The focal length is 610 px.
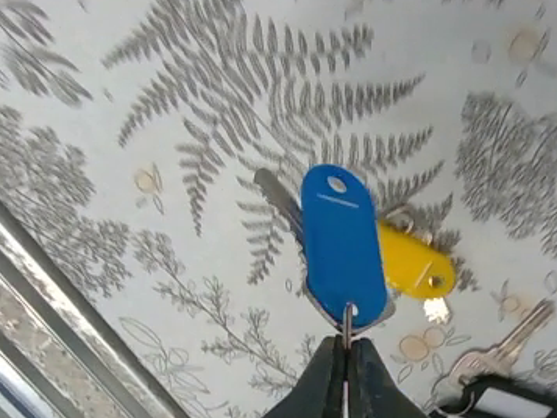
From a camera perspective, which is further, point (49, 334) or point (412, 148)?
point (49, 334)

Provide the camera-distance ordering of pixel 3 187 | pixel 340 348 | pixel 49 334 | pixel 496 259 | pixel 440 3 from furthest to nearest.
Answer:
1. pixel 49 334
2. pixel 3 187
3. pixel 496 259
4. pixel 440 3
5. pixel 340 348

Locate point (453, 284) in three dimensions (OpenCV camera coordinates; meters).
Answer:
(0.067, 0.029, 0.227)

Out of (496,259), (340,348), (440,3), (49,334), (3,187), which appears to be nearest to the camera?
(340,348)

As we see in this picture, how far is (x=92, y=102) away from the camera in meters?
0.23

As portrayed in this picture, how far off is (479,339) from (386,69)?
11.2cm

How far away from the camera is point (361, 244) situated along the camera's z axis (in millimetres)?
153

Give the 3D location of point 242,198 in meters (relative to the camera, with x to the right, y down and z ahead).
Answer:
(-0.013, -0.003, 0.235)

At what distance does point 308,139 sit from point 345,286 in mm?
89

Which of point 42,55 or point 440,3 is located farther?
point 42,55

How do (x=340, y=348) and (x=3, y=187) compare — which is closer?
(x=340, y=348)

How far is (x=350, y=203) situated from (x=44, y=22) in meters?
0.13

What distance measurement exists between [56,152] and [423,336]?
6.24 inches

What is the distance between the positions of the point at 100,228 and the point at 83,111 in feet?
0.15

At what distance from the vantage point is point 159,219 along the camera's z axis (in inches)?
9.63

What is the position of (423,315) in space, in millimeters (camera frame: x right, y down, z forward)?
(58, 43, 237)

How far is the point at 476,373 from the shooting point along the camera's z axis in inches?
9.48

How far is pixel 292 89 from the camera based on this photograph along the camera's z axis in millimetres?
217

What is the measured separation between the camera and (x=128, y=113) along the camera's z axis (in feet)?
0.76

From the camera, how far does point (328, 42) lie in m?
0.21

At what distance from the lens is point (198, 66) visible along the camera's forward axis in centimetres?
22.1

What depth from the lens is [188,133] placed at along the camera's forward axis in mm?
230

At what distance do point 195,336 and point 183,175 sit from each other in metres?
0.07
